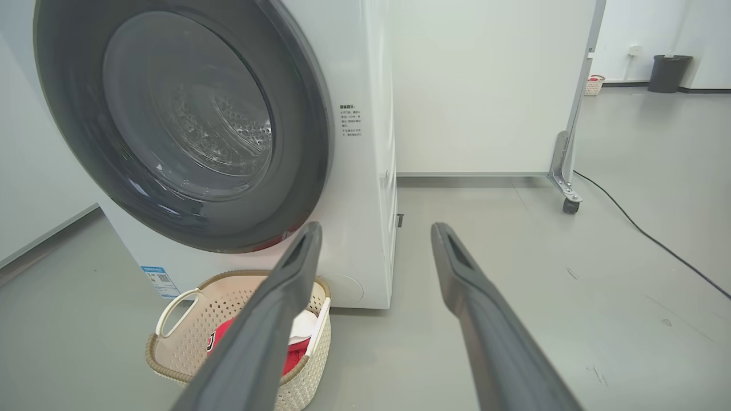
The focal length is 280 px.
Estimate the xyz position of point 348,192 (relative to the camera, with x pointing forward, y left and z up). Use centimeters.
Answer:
(48.8, 2.8, 6.3)

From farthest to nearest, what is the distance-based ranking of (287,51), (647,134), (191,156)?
(647,134) > (191,156) > (287,51)

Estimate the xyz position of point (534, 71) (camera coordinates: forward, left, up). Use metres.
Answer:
(0.870, -0.538, 0.498)

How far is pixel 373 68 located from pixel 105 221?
1458mm

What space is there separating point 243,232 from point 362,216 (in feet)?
0.712

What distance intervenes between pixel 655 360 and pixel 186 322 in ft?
3.028

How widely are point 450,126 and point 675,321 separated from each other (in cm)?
80.4

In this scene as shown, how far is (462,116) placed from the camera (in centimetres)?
97.6

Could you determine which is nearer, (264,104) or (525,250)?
(264,104)

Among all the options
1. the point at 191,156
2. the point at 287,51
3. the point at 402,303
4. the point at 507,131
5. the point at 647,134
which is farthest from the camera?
the point at 647,134

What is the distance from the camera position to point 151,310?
2.499 feet

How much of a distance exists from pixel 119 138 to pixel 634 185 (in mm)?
1587

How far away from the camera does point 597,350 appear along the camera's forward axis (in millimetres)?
546

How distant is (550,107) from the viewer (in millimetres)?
921

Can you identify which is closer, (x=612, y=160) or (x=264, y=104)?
(x=264, y=104)

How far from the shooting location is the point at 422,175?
112.9 centimetres

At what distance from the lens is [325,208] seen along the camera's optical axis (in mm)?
510

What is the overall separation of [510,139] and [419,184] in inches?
15.46

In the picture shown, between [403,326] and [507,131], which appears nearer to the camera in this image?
[403,326]

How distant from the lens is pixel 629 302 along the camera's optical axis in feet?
2.061

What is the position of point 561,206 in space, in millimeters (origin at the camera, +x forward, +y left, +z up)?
(981, -697, 79)

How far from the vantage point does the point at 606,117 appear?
1806 mm

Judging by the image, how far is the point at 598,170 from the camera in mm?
1189
